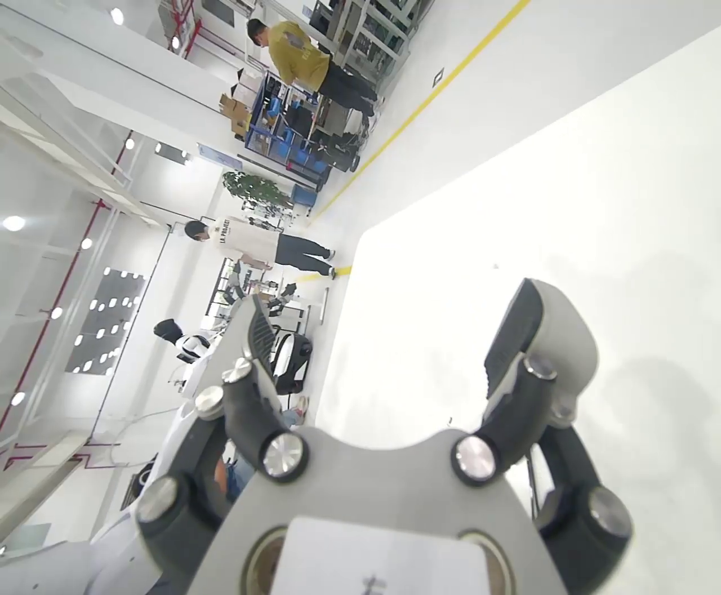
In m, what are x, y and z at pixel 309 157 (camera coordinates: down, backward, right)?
(-2.247, -4.643, -1.349)

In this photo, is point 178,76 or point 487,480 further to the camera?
point 178,76

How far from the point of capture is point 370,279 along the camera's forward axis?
64.2 centimetres

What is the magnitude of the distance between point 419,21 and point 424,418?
4.031 meters

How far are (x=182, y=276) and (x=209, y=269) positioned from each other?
53.3 centimetres

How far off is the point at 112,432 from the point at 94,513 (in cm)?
125.9

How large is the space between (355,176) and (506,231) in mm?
3470

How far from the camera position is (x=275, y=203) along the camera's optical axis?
5457 mm

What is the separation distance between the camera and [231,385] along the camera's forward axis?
0.076m

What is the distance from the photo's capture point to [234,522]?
4.9 centimetres

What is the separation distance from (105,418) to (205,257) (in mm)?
3400

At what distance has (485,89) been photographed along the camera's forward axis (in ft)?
5.046

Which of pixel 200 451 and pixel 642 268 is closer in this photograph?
pixel 200 451

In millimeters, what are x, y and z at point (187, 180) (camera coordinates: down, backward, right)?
(-2165, -5515, -4272)

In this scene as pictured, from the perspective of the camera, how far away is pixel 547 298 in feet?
0.288

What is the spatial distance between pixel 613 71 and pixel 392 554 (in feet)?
4.767

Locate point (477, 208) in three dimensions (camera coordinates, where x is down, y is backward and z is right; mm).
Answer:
(-107, -384, 146)

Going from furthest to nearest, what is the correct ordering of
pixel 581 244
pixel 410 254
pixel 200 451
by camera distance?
pixel 410 254 > pixel 581 244 > pixel 200 451

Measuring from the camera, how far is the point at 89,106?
3.755 m

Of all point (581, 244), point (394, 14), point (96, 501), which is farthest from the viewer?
point (96, 501)

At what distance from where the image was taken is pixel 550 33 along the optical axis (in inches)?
48.23

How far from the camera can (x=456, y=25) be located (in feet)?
6.875

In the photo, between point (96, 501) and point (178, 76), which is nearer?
point (178, 76)
